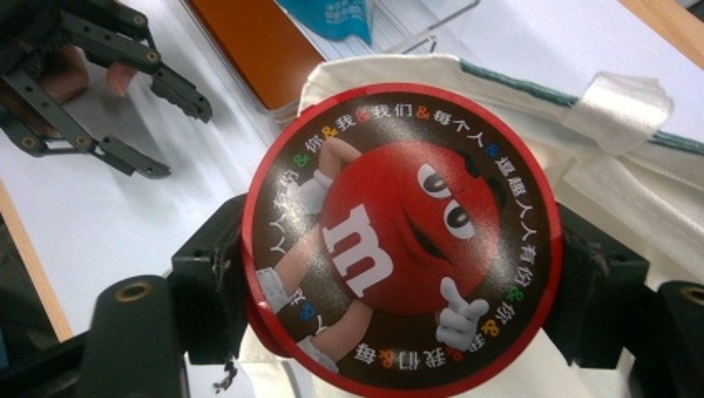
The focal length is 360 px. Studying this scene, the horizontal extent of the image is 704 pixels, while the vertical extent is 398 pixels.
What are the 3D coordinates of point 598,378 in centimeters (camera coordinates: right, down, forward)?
(15.3, 11.1, 22.1)

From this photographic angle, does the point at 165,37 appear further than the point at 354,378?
Yes

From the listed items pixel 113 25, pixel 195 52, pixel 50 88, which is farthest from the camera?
pixel 195 52

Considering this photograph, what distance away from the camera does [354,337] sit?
0.076 meters

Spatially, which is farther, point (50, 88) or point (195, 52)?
point (195, 52)

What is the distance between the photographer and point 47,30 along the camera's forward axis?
7.49 inches

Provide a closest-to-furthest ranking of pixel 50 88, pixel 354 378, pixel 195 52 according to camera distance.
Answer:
pixel 354 378, pixel 50 88, pixel 195 52

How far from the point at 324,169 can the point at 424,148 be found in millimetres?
23

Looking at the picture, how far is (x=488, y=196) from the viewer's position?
0.080m

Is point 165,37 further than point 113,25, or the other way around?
point 165,37

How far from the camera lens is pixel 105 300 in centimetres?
6.3

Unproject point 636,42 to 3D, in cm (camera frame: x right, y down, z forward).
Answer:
(24.8, -13.7, 31.0)

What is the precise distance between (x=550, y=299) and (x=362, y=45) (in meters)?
0.272

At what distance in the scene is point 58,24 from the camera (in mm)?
195

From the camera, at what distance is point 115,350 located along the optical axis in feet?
0.171

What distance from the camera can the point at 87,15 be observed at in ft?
0.673

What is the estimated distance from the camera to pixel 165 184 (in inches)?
10.07

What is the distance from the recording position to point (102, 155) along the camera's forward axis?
0.207 metres

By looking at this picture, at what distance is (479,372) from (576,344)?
0.020 metres

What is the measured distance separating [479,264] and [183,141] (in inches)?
9.83

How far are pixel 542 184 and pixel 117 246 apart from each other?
259 millimetres

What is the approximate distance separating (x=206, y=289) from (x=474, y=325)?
2.16 inches

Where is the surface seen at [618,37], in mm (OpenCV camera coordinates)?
(233, -142, 311)
